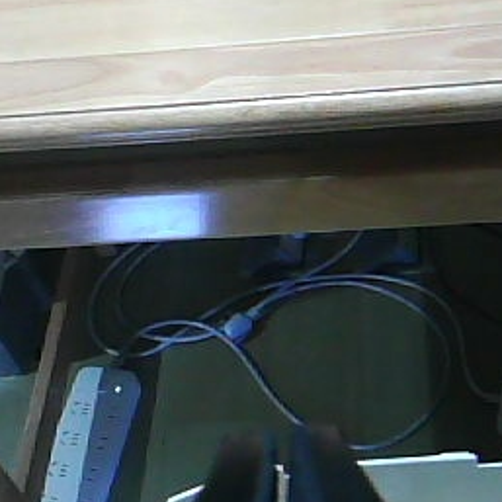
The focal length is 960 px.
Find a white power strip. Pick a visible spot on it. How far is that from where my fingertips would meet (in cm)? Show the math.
Where the fingertips would meet: pixel (282, 497), depth ≈ 12.0 cm
White power strip: pixel (94, 424), depth ≈ 122.0 cm
Ahead = object depth − fingertip depth = 122.0 − 12.0 = 110.0 cm
Right of the fingertips ≈ -23.7 cm
Down from the fingertips ≈ 18.3 cm
Total distance = √(ahead² + right² + down²) = √(110.0² + (-23.7)² + 18.3²) = 114.0 cm
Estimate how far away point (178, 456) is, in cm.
120.5
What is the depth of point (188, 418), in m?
1.236
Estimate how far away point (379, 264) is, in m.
1.345
